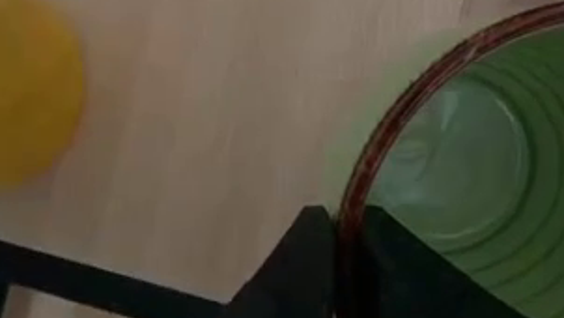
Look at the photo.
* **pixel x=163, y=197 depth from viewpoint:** 0.206 metres
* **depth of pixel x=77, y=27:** 0.207 metres
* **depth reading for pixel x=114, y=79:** 0.206 metres
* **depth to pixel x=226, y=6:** 0.204 metres
